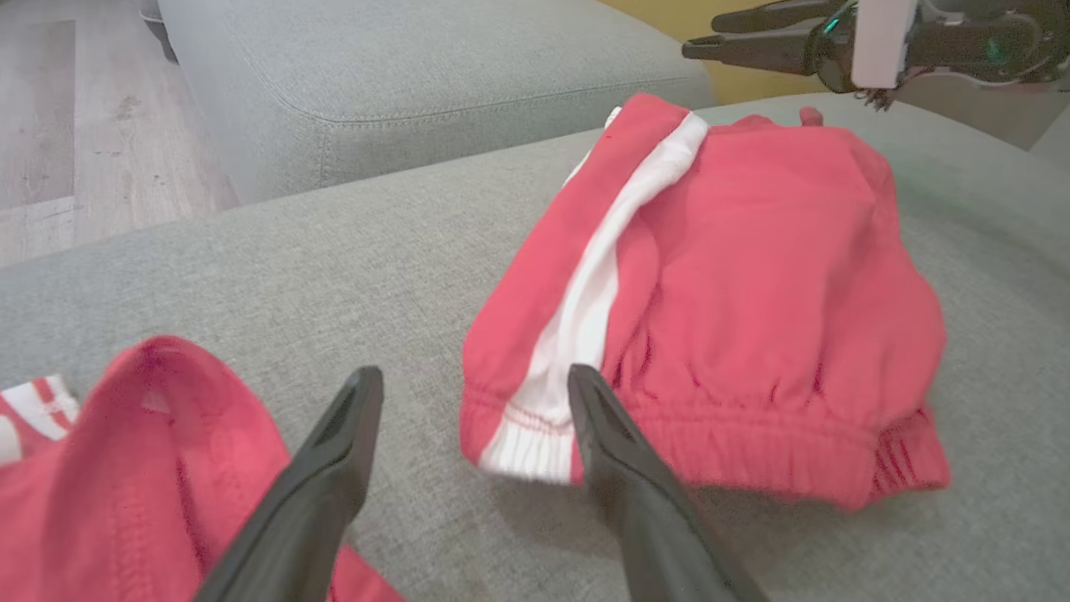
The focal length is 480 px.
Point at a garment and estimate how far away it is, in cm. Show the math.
Location: (712, 276)
Edge pixels: (502, 280), (941, 319)
Span in the image = √((941 - 502)² + (319 - 280)²) = 441 px
True span ≈ 13.1 cm
Depth = focal length · true span / span in the image = 480 · 13.1 / 441 = 14.3 cm
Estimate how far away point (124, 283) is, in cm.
18.9
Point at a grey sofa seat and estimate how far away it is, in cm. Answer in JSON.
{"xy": [938, 581], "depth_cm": 12.4}
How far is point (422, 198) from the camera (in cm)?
24.7
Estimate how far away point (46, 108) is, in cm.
104.1
